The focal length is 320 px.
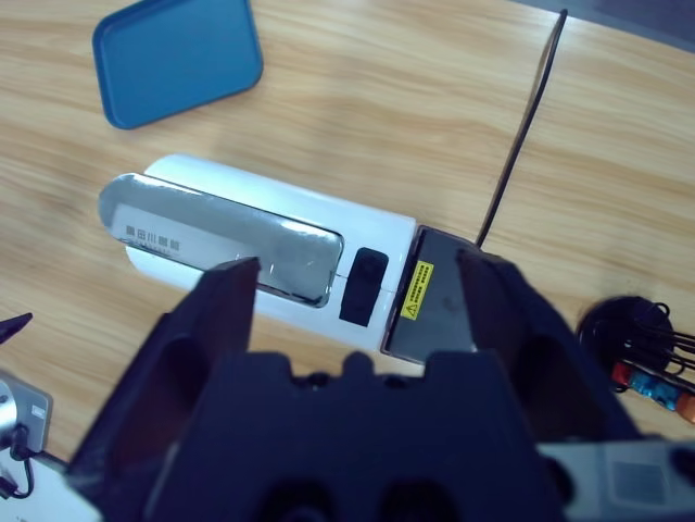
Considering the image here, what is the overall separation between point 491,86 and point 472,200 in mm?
142

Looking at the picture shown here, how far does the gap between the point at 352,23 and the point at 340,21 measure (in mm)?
16

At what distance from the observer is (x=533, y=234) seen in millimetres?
394

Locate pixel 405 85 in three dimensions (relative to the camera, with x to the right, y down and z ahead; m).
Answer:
(0.062, -0.243, 0.411)

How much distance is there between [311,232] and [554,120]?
1.187 feet

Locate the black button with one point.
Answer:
(364, 285)

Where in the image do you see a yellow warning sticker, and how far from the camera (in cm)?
(415, 296), 24.9 cm

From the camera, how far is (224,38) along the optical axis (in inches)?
17.13

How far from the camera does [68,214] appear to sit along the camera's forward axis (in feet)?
1.558

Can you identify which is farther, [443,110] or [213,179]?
[443,110]

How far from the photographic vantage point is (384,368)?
0.424 m

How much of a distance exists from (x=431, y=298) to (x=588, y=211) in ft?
0.907

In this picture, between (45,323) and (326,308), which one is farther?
(45,323)

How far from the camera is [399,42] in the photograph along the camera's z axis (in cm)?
41.0

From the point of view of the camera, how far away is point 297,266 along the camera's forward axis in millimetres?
204

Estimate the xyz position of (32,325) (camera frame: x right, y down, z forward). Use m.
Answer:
(-0.507, 0.078, 0.490)

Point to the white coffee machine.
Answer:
[262,255]

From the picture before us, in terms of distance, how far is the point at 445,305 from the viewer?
246 mm

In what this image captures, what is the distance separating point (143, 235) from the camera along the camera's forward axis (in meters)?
0.216

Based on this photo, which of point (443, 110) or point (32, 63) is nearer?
point (443, 110)
